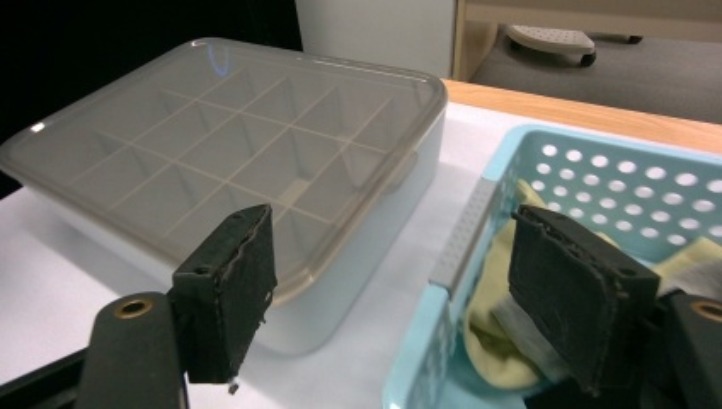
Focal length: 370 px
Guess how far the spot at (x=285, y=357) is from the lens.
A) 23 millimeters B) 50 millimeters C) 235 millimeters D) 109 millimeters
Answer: C) 235 millimeters
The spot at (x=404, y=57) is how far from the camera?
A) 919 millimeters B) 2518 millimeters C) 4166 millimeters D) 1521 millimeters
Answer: D) 1521 millimeters
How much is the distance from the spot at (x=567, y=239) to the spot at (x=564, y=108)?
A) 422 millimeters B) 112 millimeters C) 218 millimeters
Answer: A) 422 millimeters
